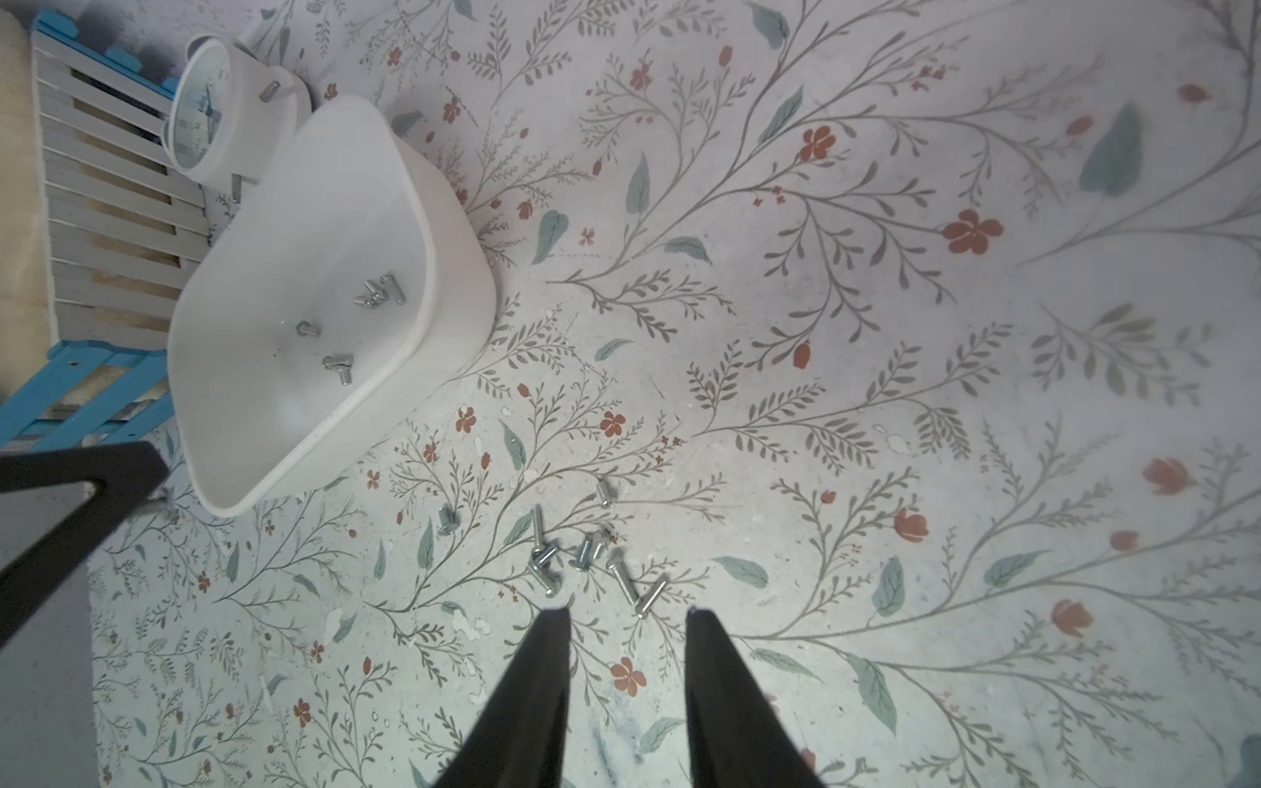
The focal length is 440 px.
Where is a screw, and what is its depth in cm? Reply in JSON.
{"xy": [659, 586], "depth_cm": 22.4}
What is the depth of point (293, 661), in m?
0.343
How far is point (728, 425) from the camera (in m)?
0.219
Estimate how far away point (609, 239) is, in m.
0.252
